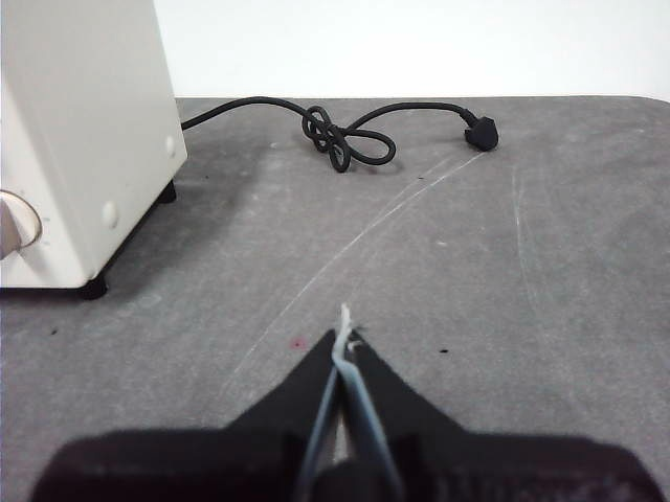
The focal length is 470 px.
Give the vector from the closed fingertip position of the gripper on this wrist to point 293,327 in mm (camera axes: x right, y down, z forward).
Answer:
(-32, 25, 169)

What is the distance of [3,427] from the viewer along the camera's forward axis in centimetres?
24.4

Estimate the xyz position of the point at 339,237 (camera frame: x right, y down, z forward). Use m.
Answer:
(-0.003, -0.010, 0.392)

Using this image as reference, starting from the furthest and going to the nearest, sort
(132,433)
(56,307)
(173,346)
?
1. (56,307)
2. (173,346)
3. (132,433)

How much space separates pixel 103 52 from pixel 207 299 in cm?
17.5

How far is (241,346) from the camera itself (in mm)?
290

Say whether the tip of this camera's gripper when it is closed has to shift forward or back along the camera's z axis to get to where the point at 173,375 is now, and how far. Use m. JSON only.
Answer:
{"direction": "forward", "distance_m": 0.138}

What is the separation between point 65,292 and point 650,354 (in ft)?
1.259

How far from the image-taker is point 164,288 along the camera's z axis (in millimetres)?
340

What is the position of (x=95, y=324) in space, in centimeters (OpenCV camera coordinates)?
(-16.1, 4.9, 30.8)

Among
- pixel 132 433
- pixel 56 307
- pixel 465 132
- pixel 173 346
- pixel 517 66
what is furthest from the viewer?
pixel 517 66

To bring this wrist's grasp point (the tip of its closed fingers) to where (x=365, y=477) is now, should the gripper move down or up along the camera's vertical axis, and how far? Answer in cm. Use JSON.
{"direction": "down", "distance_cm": 1.8}

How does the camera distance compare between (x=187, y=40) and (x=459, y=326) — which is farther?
(x=187, y=40)

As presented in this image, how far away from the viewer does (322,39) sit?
0.681 meters

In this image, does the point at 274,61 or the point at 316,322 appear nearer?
the point at 316,322

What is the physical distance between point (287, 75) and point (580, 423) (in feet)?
2.040

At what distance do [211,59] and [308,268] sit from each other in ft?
1.597

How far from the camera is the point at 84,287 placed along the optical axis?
321 mm

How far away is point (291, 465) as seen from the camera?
0.203ft

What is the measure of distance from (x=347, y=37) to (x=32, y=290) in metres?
0.526

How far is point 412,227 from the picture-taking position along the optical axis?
40.5cm

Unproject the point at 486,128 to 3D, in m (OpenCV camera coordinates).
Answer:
(0.158, -0.135, 0.524)

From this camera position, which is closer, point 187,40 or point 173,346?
point 173,346

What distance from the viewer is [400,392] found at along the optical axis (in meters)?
0.091

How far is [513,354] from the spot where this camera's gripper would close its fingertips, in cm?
18.3

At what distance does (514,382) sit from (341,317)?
0.109 m

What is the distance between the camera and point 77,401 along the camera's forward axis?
0.847 ft
